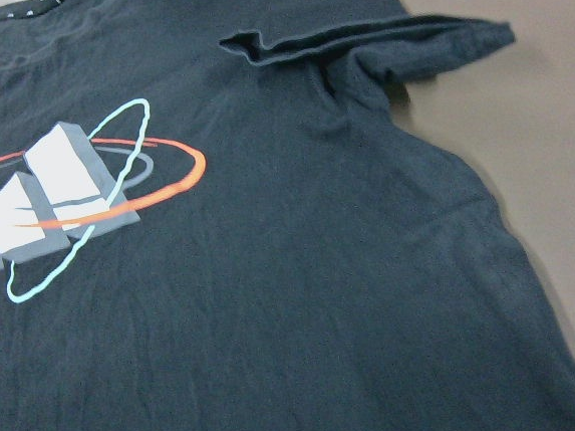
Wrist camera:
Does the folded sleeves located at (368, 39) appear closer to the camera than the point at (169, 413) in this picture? no
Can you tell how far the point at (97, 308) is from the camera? 28.5 centimetres
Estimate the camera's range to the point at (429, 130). 27.2 centimetres
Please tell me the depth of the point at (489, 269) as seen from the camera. 22.5 centimetres
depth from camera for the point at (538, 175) 24.1 centimetres
